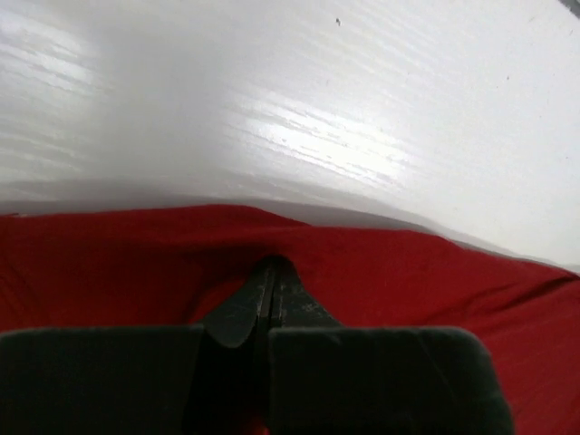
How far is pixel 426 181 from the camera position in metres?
0.163

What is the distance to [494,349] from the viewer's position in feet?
0.733

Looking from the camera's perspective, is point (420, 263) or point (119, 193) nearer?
point (119, 193)

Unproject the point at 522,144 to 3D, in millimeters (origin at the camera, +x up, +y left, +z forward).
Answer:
(39, -114, 174)

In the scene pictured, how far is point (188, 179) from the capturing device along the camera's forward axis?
0.125 m

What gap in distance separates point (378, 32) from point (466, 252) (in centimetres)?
12.0

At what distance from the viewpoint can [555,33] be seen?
6.03 inches

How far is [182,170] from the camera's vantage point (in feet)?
0.404

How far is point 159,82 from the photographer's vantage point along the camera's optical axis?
10.9cm

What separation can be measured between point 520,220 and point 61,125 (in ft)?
0.727

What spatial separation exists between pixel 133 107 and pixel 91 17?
0.025m

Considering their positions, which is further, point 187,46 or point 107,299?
point 107,299

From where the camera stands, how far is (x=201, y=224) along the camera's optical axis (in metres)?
0.130

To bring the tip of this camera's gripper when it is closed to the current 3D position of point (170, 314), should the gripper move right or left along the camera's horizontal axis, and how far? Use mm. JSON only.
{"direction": "left", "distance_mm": 42}

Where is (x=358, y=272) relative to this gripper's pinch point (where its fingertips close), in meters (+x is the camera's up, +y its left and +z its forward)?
(-0.006, -0.036, 0.012)

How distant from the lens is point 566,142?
18.5 cm

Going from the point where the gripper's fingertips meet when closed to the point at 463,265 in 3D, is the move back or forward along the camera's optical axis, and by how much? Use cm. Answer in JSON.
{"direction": "forward", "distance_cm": 3.8}

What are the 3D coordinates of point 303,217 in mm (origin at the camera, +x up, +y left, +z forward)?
(2, -4, 149)

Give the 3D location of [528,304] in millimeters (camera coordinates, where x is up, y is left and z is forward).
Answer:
(-51, -148, 219)

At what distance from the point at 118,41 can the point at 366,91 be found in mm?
85

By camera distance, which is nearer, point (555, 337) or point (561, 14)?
point (561, 14)

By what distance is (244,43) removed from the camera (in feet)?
0.370

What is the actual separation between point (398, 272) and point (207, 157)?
0.104 meters

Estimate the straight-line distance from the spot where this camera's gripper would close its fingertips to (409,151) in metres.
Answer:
0.073

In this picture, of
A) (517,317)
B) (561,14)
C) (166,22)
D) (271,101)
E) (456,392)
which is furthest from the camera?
(517,317)

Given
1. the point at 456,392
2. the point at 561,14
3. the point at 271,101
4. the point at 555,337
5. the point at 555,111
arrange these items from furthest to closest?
the point at 555,337 → the point at 555,111 → the point at 561,14 → the point at 271,101 → the point at 456,392

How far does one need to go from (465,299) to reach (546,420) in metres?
0.196
